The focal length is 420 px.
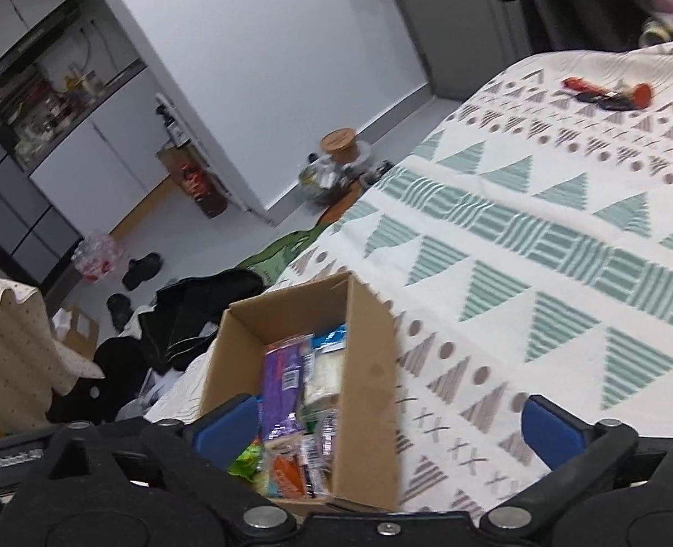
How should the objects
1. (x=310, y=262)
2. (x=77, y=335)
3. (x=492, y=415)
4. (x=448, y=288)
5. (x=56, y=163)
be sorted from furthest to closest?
(x=56, y=163) → (x=77, y=335) → (x=310, y=262) → (x=448, y=288) → (x=492, y=415)

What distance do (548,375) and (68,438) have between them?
341 millimetres

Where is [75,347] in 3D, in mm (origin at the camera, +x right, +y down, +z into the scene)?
(-1140, 296, 1530)

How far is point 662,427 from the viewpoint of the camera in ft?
0.75

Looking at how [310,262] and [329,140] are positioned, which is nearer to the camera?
[310,262]

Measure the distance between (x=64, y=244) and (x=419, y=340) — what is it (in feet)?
10.03

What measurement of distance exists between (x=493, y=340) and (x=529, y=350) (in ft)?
0.12

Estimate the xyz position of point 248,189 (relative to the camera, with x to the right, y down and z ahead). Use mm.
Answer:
(-335, -315, 1531)

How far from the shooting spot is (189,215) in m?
2.05

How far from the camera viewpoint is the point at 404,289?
46.1cm

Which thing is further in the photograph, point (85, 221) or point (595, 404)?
point (85, 221)

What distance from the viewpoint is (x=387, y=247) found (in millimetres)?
521

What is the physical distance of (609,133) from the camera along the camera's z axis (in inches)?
17.97

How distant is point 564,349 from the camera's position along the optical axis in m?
0.32

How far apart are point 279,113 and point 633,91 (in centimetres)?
120.9

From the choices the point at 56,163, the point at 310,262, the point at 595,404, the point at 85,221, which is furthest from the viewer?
the point at 85,221

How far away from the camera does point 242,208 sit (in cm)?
176.2

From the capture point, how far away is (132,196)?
2.36 m

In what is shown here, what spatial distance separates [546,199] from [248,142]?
1.19 meters

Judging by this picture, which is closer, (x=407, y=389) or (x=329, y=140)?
(x=407, y=389)

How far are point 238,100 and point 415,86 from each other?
0.81 m

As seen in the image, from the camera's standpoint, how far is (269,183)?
1534 millimetres

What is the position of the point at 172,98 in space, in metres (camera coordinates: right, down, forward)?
(-0.615, -0.637, 1.351)
